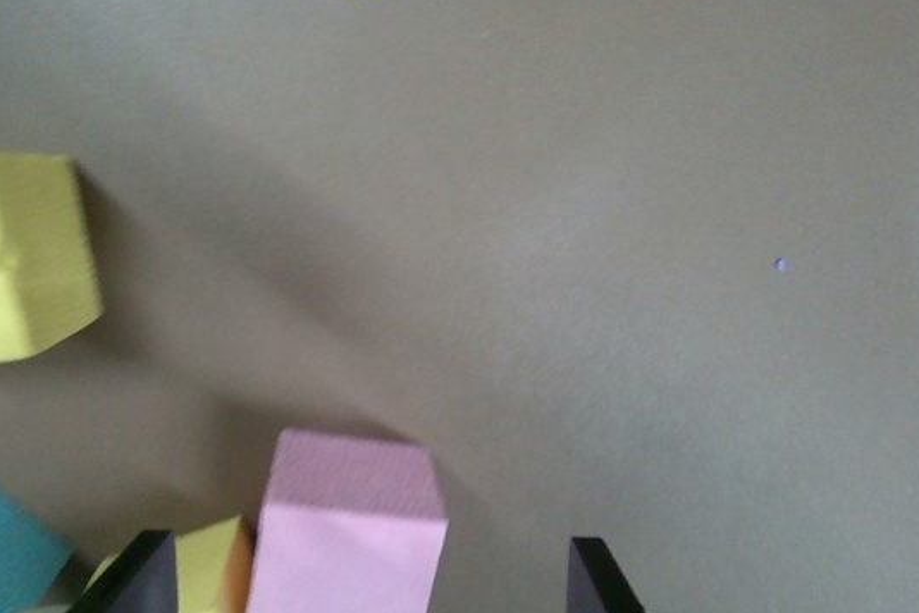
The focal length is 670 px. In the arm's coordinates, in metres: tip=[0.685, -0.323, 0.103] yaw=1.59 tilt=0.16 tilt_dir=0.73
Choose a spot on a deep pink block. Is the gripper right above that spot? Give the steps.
Deep pink block: pixel (353, 522)
Where the gripper would land: (361, 420)
Gap right in the picture ≈ -0.004 m
Gap up in the picture ≈ -0.013 m
Picture right, in the arm's axes = (cos(yaw), sin(yaw)) = (cos(1.59), sin(1.59)) = (-0.019, 1.000)
Picture up, in the arm's axes = (-sin(yaw), cos(yaw)) = (-1.000, -0.019)
Move = gap right * picture right + gap up * picture up = -0.004 * (-0.019, 1.000) + (-0.013) * (-1.000, -0.019) = (0.013, -0.004) m
New position = tip + move = (0.685, -0.323) + (0.013, -0.004) = (0.698, -0.327) m
Distance to move = sqrt(0.013^2 + (-0.004)^2) = 0.014 m
Lined up (within 0.02 m)? 0.014 < 0.02, so yes
